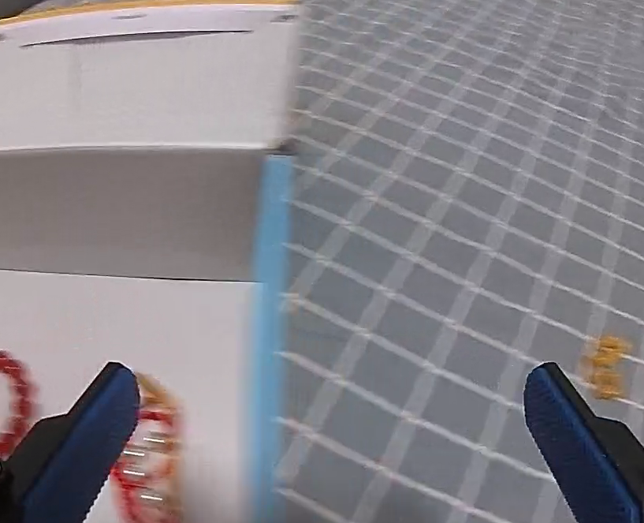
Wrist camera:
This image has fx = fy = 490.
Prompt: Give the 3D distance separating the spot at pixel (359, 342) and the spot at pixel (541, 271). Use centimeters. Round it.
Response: ~16 centimeters.

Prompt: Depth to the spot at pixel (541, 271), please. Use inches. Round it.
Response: ~14 inches.

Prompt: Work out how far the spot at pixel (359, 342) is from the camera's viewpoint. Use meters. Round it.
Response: ~0.31 meters.

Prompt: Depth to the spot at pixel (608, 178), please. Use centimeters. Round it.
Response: ~43 centimeters.

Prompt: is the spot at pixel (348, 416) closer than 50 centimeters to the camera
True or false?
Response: True.

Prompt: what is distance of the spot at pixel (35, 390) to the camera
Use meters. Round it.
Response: ~0.27 meters.

